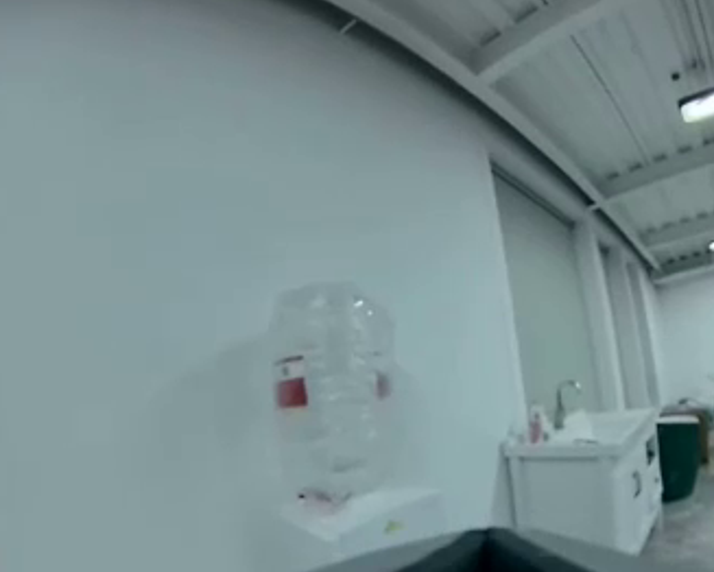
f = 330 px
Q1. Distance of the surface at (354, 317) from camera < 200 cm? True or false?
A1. True.

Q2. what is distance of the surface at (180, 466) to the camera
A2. About 71.1 cm.

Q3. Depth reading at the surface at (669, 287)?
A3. About 357.5 cm.

